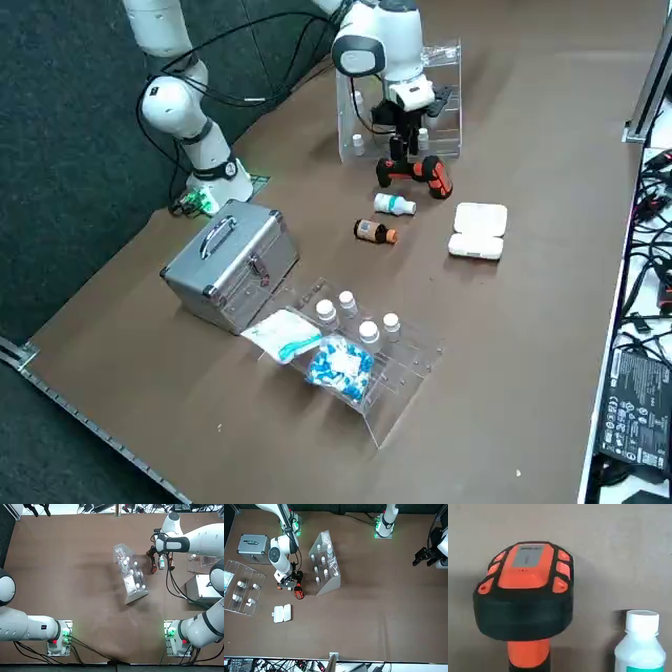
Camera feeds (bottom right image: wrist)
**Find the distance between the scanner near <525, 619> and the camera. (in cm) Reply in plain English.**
The distance between the lens and the scanner near <525, 619> is 14.3 cm.

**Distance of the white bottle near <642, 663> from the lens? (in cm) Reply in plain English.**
The range from the camera to the white bottle near <642, 663> is 20.1 cm.

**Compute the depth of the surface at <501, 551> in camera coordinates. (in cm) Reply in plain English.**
The camera is separated from the surface at <501, 551> by 23.4 cm.

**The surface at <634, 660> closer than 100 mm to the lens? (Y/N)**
N

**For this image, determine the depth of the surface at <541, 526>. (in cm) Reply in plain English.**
The camera is separated from the surface at <541, 526> by 23.2 cm.

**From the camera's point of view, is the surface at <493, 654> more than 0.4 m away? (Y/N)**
N

